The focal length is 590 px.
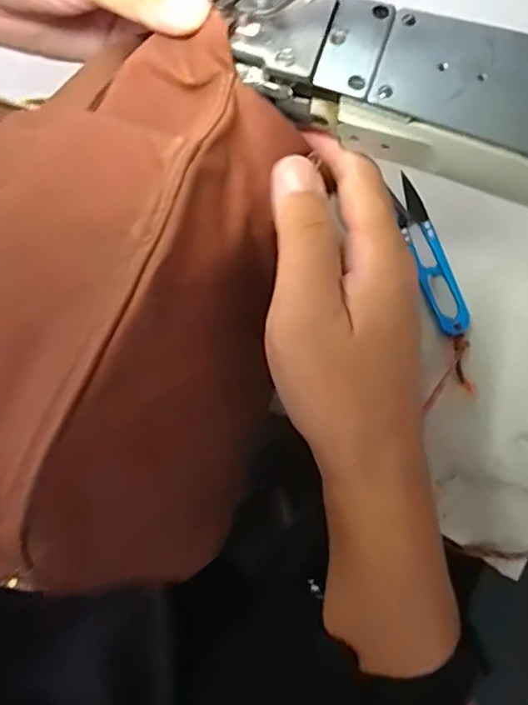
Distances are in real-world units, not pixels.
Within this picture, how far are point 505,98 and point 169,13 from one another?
0.431 feet

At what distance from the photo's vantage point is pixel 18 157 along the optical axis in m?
0.21

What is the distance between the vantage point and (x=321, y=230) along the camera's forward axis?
0.22 m

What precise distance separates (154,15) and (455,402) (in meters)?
0.23

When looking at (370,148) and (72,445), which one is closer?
(72,445)

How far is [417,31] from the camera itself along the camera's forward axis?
203 millimetres

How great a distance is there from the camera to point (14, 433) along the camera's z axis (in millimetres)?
185

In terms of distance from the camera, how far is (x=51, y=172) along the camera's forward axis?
21.0 cm

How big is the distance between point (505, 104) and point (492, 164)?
0.90 inches

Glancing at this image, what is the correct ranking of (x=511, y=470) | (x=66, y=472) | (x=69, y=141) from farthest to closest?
(x=511, y=470) > (x=69, y=141) > (x=66, y=472)

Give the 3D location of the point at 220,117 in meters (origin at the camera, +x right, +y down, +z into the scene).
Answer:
(-0.016, -0.089, 0.216)

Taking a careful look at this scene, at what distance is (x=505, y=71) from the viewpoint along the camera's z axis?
196 millimetres

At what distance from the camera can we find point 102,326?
19.4 centimetres

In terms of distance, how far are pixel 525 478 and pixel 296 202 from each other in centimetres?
19.7

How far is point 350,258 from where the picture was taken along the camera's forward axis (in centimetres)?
22.7

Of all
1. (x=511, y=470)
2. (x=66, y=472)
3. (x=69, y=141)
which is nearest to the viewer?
(x=66, y=472)

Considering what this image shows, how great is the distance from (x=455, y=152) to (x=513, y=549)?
0.776 feet

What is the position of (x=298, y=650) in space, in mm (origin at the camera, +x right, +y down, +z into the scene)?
(31, 212, 467)

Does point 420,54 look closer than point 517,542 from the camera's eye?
Yes

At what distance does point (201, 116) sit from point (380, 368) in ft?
0.38

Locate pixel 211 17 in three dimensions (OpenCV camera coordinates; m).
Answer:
(-0.019, -0.125, 0.209)

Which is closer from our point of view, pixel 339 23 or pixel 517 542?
pixel 339 23

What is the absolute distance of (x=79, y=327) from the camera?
19.4cm
